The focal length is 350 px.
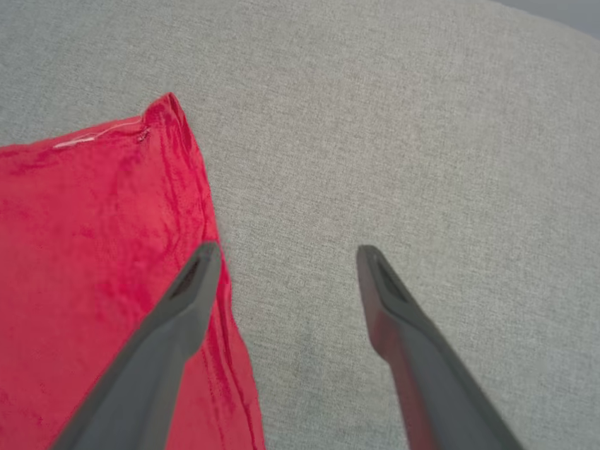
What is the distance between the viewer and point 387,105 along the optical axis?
0.850 ft

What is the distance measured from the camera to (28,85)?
0.229 m

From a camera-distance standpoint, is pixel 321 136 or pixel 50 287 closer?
pixel 50 287

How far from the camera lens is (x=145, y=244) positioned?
0.209 meters

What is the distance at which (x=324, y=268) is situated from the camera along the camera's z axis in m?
0.222

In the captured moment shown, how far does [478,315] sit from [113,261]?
23.2 cm

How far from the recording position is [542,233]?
25.0 cm

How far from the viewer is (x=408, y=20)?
291 mm

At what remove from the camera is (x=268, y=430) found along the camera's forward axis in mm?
202

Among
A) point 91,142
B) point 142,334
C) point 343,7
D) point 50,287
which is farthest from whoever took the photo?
point 343,7

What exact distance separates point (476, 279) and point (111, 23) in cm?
32.1

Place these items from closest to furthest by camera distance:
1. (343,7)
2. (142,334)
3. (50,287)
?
(142,334)
(50,287)
(343,7)

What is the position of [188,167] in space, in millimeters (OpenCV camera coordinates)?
(-74, -38, 223)

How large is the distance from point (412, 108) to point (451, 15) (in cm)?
11.4

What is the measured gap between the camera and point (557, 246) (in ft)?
0.819

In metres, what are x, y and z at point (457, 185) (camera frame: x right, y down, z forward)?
(0.109, -0.028, 0.249)

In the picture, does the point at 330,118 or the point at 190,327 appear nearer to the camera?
the point at 190,327

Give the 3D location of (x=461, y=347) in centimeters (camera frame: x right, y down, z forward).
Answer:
(10.0, 7.6, 22.3)

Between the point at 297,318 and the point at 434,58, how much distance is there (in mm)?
227

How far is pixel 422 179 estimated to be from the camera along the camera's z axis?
0.246 meters

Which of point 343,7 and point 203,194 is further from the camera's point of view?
point 343,7

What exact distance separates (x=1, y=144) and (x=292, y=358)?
9.45 inches

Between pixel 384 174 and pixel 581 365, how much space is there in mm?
177
